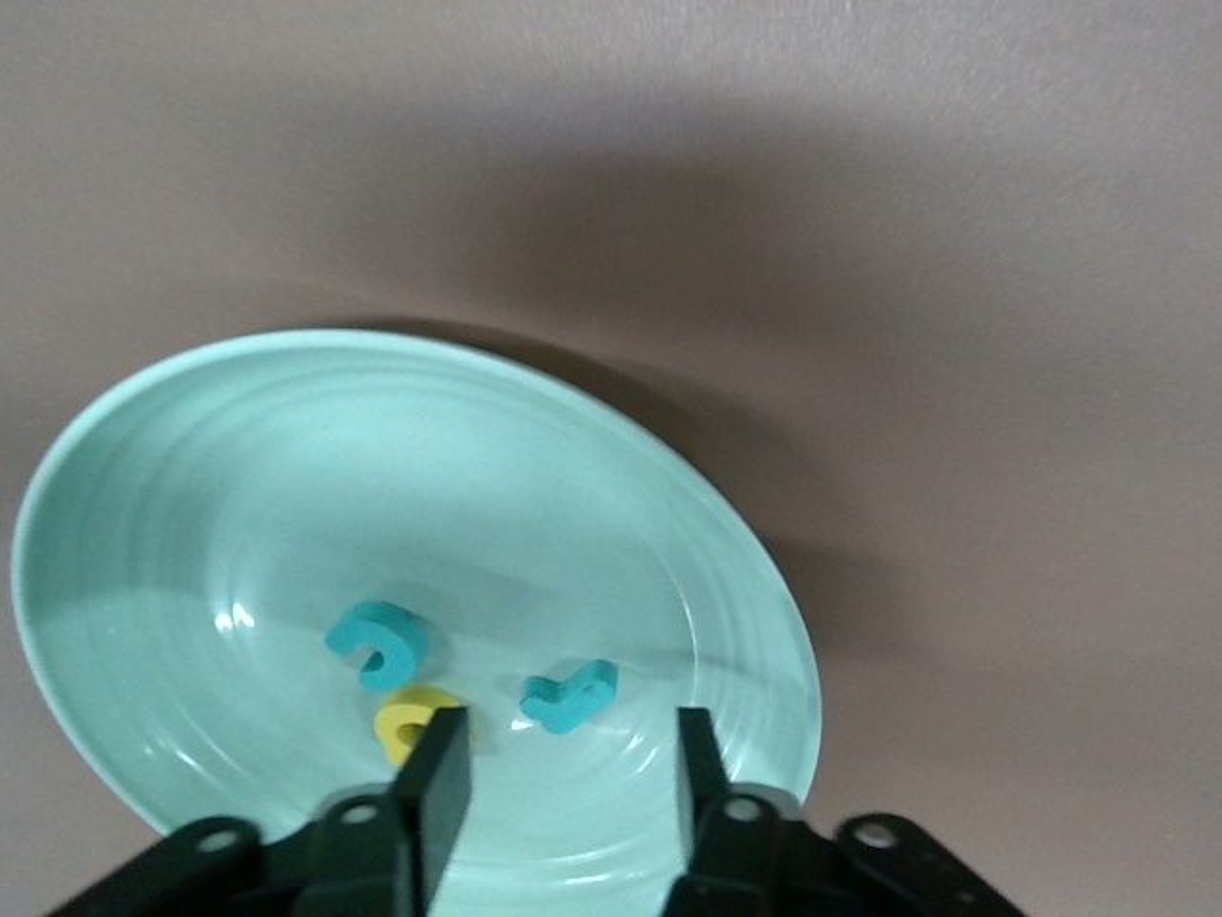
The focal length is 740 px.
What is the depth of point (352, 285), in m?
0.157
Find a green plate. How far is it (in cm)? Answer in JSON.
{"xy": [287, 478], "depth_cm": 17.5}
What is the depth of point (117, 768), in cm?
20.1
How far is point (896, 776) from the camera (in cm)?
20.7
